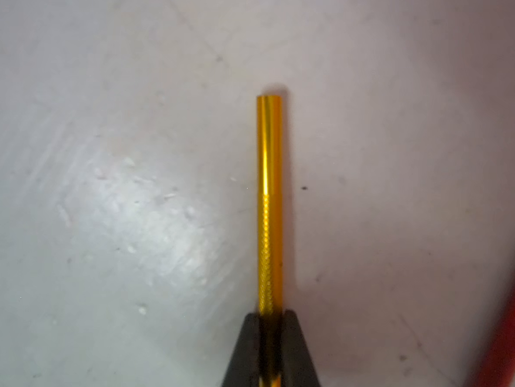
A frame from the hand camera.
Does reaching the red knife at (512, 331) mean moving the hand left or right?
right
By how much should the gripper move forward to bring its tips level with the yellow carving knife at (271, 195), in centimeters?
1.3 cm
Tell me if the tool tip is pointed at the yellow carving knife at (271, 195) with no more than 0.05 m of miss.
yep
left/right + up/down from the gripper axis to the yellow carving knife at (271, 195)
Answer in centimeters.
left: 0.2 cm, up: 4.0 cm
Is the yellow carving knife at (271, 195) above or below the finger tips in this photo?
above
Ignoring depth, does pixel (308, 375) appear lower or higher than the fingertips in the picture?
lower
